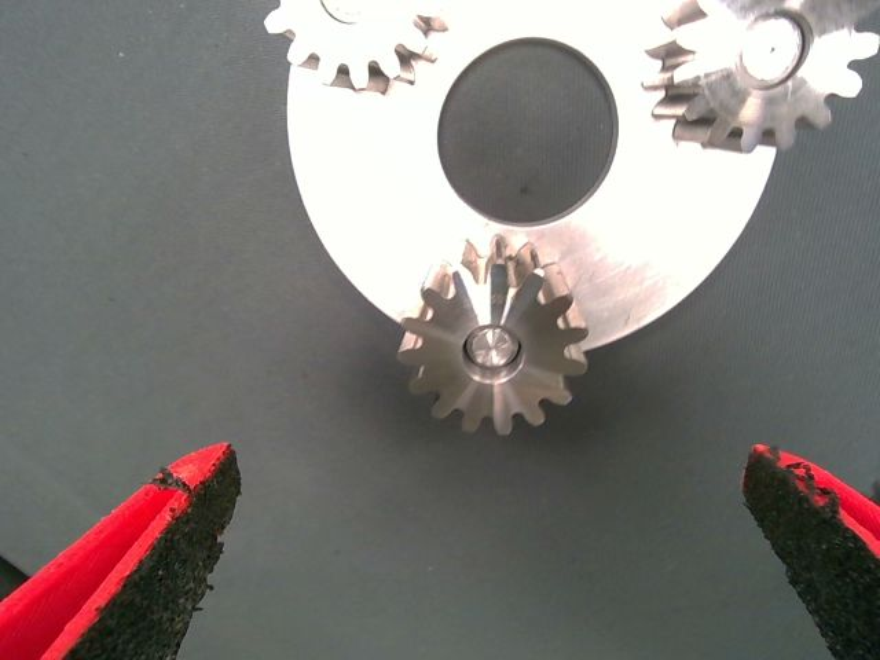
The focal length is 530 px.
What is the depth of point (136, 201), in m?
0.167
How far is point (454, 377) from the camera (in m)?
0.139
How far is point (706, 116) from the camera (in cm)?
11.6
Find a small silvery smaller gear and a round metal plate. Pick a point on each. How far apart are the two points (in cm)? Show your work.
Small silvery smaller gear: at (359, 41), depth ~ 11.5 cm
Round metal plate: at (670, 206), depth ~ 14.9 cm
Gap in the image plane ~ 8.7 cm
Depth gap = 14.9 - 11.5 = 3.4 cm
Straight-line distance = sqrt(gap in the image plane**2 + depth gap**2) = sqrt(8.7**2 + 3.4**2) = 9.3 cm
